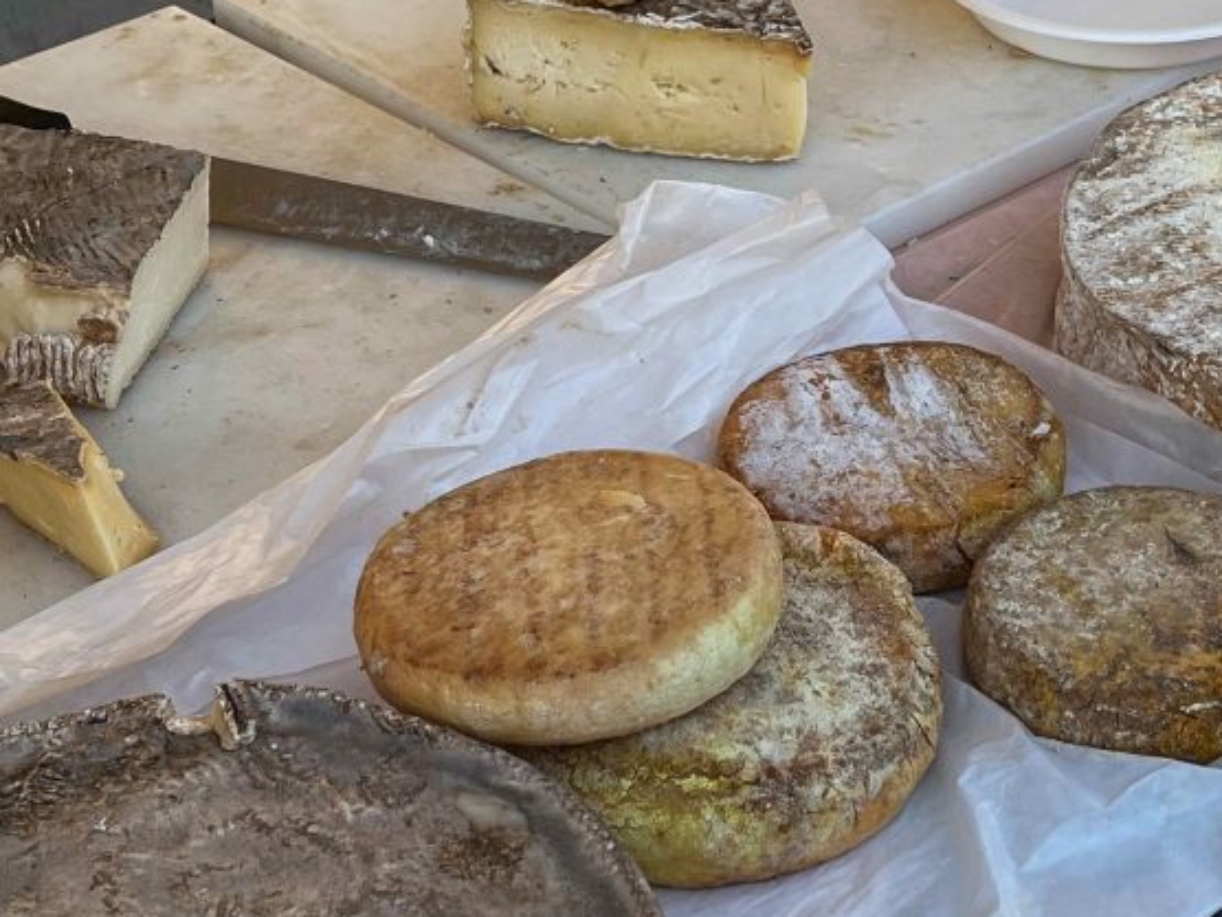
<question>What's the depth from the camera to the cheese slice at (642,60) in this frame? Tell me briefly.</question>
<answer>Looks like 1.27 m.</answer>
